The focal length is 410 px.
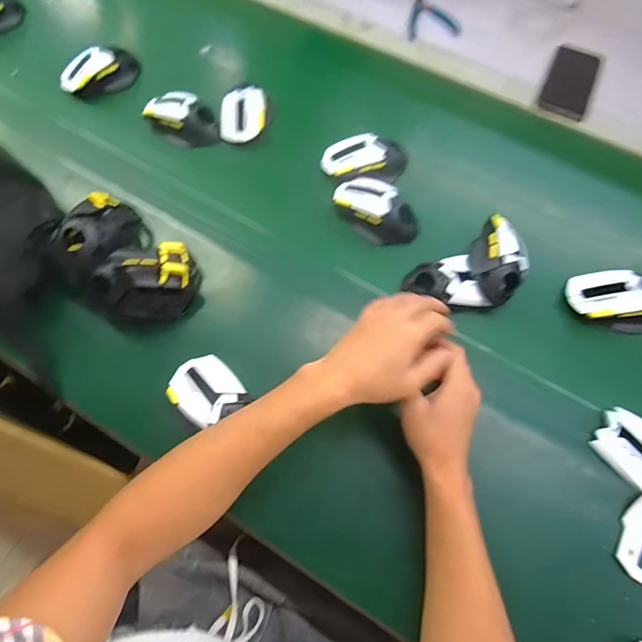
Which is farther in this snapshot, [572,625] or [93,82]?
[93,82]

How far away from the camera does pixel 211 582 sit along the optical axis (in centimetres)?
49.5

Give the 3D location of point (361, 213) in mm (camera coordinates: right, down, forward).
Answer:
(52, -139, 530)

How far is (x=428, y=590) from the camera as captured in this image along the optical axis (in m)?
0.37

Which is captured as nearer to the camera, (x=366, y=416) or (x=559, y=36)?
(x=366, y=416)

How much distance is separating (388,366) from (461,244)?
0.870 ft

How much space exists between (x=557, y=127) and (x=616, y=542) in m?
0.55

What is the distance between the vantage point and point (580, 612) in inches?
15.14

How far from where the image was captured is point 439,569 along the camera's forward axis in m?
0.36

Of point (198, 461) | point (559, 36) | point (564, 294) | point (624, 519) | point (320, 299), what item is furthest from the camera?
point (559, 36)

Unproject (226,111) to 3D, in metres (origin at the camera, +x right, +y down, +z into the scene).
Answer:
(-0.136, -0.303, 0.595)

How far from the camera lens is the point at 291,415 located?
34.9cm

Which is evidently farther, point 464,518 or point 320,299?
point 320,299

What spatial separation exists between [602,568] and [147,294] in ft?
1.79

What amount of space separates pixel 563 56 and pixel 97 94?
735 mm

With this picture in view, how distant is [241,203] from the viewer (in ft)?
2.07

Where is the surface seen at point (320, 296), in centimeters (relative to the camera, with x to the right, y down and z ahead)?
(-0.1, -3.6, 61.1)

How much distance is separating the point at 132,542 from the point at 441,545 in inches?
10.21

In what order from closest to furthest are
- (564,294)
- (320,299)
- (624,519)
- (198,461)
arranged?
(198,461) → (624,519) → (564,294) → (320,299)

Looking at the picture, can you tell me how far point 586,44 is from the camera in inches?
26.84

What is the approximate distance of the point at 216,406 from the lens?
0.43 metres

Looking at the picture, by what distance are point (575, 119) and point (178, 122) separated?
58.3 cm

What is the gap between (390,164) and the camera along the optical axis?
1.912ft
